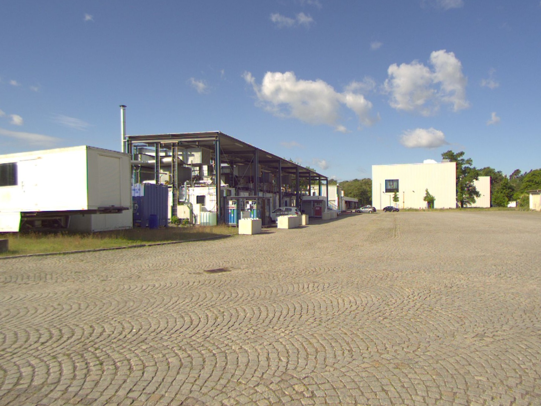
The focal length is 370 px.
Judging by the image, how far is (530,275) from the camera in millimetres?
7353

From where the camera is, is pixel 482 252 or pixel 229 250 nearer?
pixel 482 252

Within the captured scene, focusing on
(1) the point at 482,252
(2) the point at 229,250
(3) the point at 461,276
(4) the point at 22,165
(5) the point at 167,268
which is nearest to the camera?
(3) the point at 461,276

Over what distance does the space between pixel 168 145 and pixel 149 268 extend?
2746cm

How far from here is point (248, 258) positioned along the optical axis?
10.9m

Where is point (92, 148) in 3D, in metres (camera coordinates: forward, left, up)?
(14.80, 7.19, 2.13)

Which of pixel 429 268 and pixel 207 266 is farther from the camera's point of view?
pixel 207 266

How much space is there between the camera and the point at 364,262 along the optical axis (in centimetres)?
906

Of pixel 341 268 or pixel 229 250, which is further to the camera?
pixel 229 250

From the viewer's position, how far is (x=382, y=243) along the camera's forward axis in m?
13.9

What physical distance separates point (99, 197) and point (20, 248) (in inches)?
140

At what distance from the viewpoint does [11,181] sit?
15.8 metres

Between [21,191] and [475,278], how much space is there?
55.9ft

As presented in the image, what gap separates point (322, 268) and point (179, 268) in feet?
12.6

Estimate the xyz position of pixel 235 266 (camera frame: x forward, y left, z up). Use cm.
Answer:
(980, 95, -164)

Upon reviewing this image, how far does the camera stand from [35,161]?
1533 centimetres

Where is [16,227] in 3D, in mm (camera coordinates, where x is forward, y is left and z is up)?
(16091, 11178, -1042)

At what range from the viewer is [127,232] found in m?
16.6

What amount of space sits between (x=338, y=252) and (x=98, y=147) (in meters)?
10.5

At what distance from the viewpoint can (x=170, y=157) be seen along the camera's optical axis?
94.3ft

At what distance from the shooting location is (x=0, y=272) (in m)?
8.76

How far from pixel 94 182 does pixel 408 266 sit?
12385mm

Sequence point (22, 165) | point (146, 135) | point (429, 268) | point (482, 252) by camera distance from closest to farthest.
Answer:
point (429, 268), point (482, 252), point (22, 165), point (146, 135)
